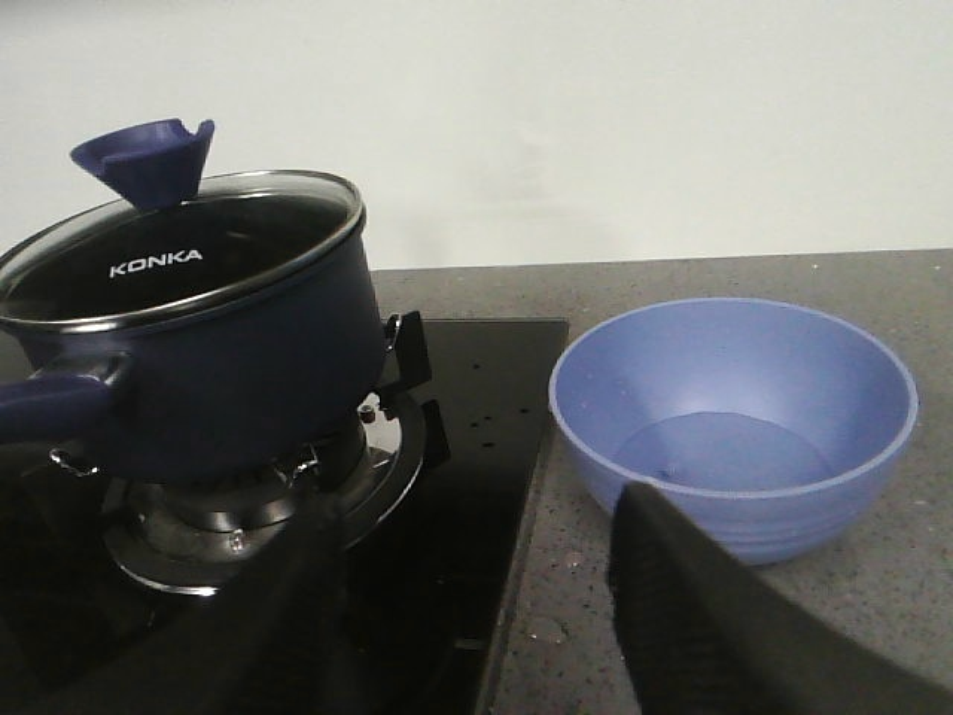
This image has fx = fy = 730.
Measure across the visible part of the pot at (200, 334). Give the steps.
Actual size: about 13.0 cm
Edge pixels: (178, 191), (199, 480)
Size in the image = sqrt((199 - 178)^2 + (480 - 191)^2) = 290 px
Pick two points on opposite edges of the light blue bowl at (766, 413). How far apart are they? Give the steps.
Actual size: about 14.6 cm
Edge pixels: (563, 355), (887, 475)
Size in the image = sqrt((887 - 563)^2 + (475 - 355)^2) = 346 px
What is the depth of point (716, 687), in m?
0.074
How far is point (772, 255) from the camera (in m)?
0.563
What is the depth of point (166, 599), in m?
0.348
